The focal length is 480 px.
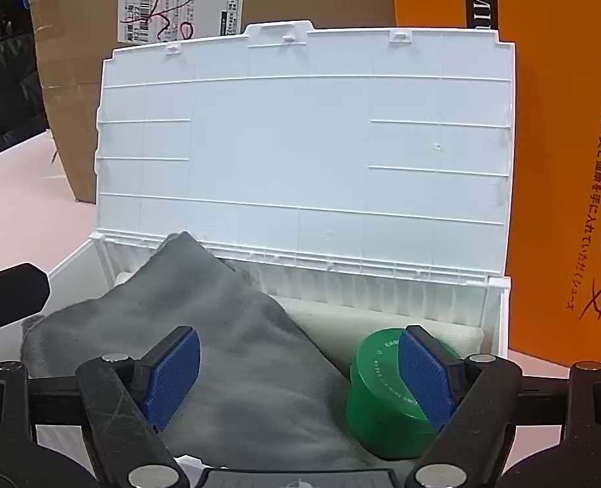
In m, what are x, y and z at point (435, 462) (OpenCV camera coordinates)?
(0.019, 0.031, 0.062)

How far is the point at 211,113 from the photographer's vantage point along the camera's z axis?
0.726 feet

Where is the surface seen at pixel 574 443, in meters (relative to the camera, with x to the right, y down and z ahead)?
(0.041, 0.030, 0.061)

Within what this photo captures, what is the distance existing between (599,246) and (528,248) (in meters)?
0.039

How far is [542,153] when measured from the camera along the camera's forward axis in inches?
8.08

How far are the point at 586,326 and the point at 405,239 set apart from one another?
129mm

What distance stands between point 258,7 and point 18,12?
11.322 ft

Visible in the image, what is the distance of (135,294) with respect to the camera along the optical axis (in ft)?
0.679

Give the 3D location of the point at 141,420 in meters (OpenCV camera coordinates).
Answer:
(-0.026, 0.029, 0.073)

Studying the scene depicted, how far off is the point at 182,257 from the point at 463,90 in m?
0.142

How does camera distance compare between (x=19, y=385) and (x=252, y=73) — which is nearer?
(x=19, y=385)

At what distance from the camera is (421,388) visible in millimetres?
113

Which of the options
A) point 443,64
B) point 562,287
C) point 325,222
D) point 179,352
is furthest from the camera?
point 562,287

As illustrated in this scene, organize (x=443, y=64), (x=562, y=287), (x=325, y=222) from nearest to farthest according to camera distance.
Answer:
(x=443, y=64), (x=325, y=222), (x=562, y=287)

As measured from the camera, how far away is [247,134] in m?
0.217

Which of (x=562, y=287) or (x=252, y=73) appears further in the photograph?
(x=562, y=287)

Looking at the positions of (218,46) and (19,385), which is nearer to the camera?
(19,385)

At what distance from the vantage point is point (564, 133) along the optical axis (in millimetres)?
194

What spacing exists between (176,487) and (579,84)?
20.8cm

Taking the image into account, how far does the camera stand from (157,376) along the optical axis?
0.101 m

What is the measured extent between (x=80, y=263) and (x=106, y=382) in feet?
0.579

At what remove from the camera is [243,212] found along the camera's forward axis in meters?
0.222

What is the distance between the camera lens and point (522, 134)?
0.207m
